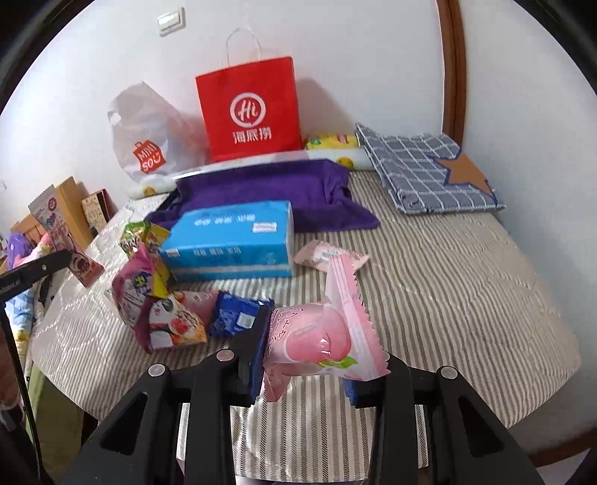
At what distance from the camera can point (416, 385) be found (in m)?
0.062

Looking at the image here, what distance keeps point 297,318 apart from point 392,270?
0.642ft

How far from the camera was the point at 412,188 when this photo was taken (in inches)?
13.63

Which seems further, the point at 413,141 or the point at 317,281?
the point at 413,141

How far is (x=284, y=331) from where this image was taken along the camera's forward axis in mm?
91

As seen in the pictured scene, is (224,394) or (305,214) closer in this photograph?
(224,394)

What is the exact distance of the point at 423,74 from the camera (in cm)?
44.3

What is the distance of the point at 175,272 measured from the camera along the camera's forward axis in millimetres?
255

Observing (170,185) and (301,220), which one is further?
(170,185)

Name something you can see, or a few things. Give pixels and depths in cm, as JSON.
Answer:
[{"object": "pale pink packet", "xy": [323, 256], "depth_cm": 26.0}, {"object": "striped bed", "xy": [448, 269], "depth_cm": 24.9}, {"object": "small blue packet", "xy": [237, 313], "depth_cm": 20.9}, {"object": "pink peach-print snack packet", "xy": [321, 336], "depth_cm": 7.9}, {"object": "magenta bag", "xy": [136, 295], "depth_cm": 17.1}, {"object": "blue tissue pack", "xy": [231, 239], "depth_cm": 23.3}]

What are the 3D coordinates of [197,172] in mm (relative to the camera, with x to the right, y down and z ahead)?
(-245, -189, 470)

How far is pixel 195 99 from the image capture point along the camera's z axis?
1.633 feet

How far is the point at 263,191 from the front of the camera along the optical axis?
42.6 cm

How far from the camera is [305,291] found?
245 mm

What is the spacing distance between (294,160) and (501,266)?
0.430 m

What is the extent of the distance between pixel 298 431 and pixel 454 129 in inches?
30.82

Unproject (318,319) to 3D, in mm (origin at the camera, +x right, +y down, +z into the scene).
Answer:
(6, 26, 88)

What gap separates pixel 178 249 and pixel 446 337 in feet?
0.975
